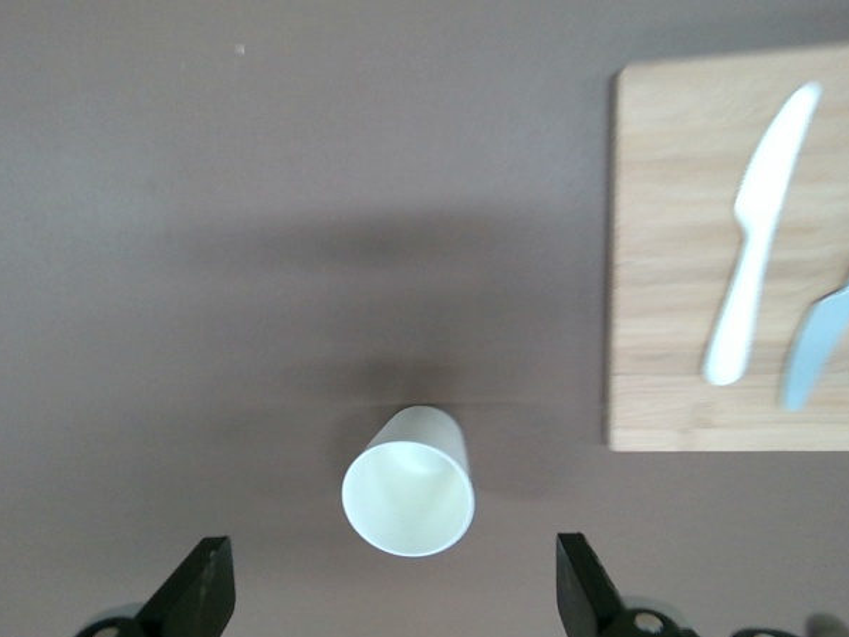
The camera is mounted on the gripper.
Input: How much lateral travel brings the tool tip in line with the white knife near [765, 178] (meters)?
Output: About 0.206 m right, I think.
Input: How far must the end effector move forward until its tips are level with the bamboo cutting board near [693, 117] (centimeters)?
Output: Estimated 16.7 cm.
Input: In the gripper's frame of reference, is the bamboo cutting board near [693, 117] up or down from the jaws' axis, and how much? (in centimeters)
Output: Move the gripper 17.1 cm up.
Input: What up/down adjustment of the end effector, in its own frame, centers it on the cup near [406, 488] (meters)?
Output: It's 0.064 m down in the gripper's frame.
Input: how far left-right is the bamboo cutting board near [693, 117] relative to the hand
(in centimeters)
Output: Just about 16.3 cm right.
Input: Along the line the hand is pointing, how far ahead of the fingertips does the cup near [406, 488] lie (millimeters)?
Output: Estimated 206 mm.
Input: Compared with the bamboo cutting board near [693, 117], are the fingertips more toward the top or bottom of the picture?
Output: The fingertips are nearer the bottom of the picture than the bamboo cutting board near [693, 117].
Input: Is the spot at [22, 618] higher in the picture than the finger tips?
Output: No.
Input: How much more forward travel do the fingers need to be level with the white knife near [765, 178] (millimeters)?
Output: 165 mm.
